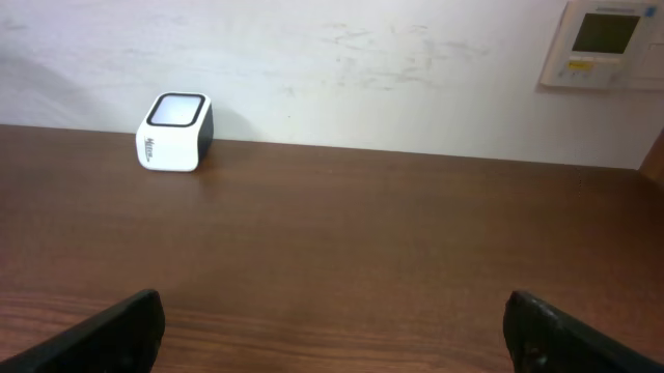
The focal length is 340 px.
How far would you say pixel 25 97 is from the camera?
612mm

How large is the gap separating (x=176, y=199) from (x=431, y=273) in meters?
0.33

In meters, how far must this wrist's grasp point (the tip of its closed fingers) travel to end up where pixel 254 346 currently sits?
0.20

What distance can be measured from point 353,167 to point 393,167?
7.0cm

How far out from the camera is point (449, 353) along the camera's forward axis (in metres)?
0.27

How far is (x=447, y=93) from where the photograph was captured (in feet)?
1.89

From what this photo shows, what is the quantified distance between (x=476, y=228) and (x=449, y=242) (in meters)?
0.06

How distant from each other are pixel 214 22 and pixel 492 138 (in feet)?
1.70

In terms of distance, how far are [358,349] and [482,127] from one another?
0.48 meters

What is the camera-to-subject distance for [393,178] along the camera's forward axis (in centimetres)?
53.5

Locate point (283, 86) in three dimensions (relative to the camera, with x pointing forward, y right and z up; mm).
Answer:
(581, -78, 171)

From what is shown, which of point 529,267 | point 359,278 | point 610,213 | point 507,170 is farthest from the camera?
point 507,170

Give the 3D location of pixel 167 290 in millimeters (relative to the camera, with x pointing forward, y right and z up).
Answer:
(309, -149, -98)

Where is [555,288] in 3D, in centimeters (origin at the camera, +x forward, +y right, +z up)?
(34.3, 23.3, -10.6)

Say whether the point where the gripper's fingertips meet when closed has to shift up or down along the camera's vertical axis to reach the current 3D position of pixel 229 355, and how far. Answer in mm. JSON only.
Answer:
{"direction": "down", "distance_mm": 97}

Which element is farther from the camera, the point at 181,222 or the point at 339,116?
the point at 339,116

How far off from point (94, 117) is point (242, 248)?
0.47 m

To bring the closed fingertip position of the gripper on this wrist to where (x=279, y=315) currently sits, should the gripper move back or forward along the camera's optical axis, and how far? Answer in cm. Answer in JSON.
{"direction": "forward", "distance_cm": 19.9}

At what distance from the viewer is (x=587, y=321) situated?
0.31 m

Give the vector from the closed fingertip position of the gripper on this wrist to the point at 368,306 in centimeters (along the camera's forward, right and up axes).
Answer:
(21.4, 3.7, -7.6)

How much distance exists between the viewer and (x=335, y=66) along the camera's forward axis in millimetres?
562

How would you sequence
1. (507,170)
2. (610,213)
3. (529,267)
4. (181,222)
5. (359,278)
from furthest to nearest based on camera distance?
(507,170) > (610,213) > (181,222) > (529,267) > (359,278)

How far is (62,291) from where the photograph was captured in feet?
0.99

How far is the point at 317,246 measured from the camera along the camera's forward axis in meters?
0.38

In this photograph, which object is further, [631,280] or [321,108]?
[321,108]

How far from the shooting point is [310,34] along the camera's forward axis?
539 millimetres
